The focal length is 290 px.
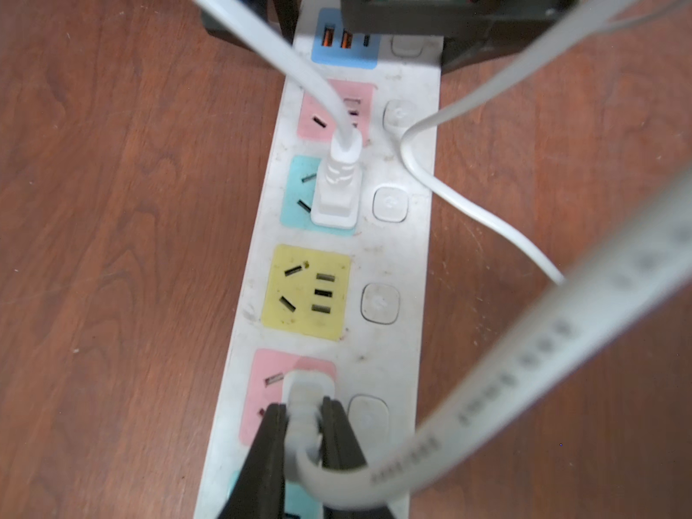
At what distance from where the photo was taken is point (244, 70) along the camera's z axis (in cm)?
17.8

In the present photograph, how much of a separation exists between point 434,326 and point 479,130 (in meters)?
0.11

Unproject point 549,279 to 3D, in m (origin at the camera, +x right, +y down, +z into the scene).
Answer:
(0.102, 0.009, 0.163)

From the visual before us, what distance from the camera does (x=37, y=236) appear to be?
0.14 meters

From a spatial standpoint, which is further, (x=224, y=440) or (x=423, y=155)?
(x=423, y=155)

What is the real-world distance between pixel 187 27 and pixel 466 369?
0.844 feet

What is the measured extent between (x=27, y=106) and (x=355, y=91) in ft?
0.69

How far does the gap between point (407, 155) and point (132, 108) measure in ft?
0.56

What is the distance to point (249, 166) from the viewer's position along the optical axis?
164 mm

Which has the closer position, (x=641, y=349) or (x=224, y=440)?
(x=224, y=440)

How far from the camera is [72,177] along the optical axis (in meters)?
0.15

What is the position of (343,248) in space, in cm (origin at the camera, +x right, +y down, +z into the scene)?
(-0.2, -0.5, 13.1)

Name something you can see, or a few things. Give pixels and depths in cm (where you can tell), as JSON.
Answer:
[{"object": "white plug", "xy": [305, 391]}, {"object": "power strip", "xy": [399, 251], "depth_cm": 13.3}]

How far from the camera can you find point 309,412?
89 millimetres

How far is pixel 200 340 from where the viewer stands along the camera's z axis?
5.54 inches

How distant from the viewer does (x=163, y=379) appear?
0.444ft

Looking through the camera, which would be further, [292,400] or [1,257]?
[1,257]

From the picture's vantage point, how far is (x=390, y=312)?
12.6 centimetres
